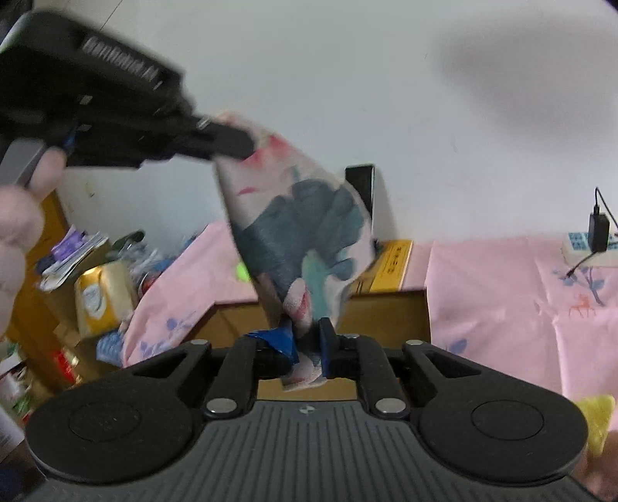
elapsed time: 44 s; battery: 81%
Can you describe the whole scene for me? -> A black gripper in the foreground is by a piece of patterned fabric with blue-grey and pink shapes, with an open brown box behind it. Pink cloth with a printed design covers the surface near a pale wall. On the left there is a clutter of packages and other items, and a power strip with a black plug sits on the right.
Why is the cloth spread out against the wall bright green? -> It isn't green; the cloth spread out by the wall is pink.
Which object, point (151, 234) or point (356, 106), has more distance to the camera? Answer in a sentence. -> Given point (151, 234) and point (356, 106), the farther one from the lens is point (151, 234).
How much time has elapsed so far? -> 44 seconds
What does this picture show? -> It shows a black gripper by a patterned piece of cloth, in front of an open brown box and a surface covered in pink fabric.
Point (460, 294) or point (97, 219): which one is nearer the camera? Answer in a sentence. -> Looking at point (460, 294) and point (97, 219), the camera sits closer to point (460, 294).
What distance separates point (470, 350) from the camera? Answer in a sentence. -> The camera sees point (470, 350) at a depth of 300 millimeters.
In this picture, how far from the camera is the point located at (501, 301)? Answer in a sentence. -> From the look of it, the point located at (501, 301) is 347 millimeters from the camera.
